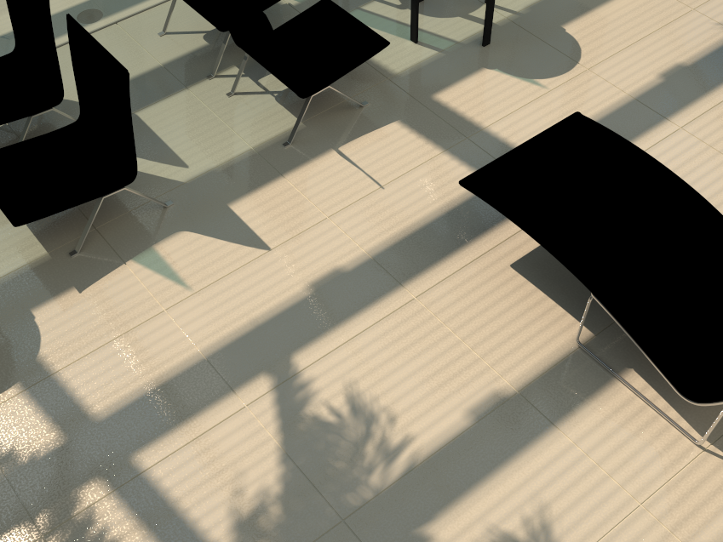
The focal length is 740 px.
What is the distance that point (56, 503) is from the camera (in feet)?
11.2

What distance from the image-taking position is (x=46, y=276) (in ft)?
14.5

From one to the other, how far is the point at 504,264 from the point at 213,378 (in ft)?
5.81

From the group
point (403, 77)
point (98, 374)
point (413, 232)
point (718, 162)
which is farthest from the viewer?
point (403, 77)

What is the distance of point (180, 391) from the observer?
151 inches

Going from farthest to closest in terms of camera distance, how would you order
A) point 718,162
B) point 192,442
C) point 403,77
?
point 403,77 → point 718,162 → point 192,442

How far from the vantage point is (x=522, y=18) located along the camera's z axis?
6007mm

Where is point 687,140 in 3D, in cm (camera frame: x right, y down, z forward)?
(211, -82, 502)

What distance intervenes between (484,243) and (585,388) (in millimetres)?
1118

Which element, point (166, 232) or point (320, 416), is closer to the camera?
point (320, 416)

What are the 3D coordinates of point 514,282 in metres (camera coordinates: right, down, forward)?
(0.87, 0.07, 4.26)

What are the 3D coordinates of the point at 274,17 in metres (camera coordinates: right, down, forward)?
(-0.65, -1.86, 6.12)

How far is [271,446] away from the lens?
360 centimetres

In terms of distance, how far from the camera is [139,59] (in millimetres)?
5820

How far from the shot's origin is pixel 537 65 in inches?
221

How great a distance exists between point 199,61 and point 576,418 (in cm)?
379

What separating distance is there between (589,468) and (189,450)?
196 centimetres

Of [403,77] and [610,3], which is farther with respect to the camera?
[610,3]

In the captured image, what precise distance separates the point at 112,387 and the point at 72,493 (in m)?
0.62

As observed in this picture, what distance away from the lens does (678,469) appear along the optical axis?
11.2ft

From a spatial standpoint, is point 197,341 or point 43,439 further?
point 197,341

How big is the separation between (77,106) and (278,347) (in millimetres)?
2571

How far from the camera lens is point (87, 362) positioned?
3.99 meters
